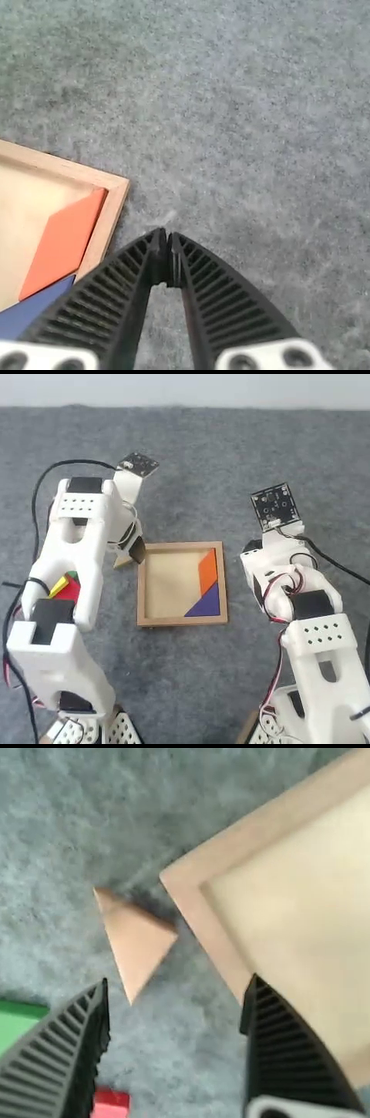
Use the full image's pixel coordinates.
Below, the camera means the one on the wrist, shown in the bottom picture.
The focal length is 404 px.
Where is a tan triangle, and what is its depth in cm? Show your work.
Location: (135, 941)
Opposite edges: (110, 947), (173, 927)
Apparent size = √((173 − 110)² + (947 − 927)²) = 66 px
Physical size ≈ 2.4 cm
Depth = focal length × physical size / apparent size = 404 × 2.4 / 66 = 14.7 cm
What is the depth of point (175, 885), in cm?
14.2
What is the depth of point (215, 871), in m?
0.140
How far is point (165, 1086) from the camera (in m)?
0.181
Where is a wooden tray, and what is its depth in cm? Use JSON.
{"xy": [190, 897], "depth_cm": 14.4}
